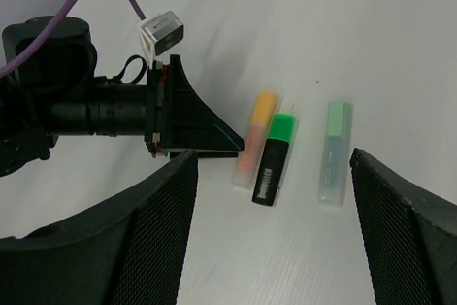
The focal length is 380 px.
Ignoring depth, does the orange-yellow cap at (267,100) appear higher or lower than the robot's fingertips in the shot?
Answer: higher
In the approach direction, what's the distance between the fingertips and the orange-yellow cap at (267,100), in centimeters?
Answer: 22.1cm
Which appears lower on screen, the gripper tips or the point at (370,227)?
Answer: the point at (370,227)
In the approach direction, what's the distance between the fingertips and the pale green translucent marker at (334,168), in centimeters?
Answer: 12.6cm
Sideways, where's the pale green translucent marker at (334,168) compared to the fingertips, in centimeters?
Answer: 6.2cm right
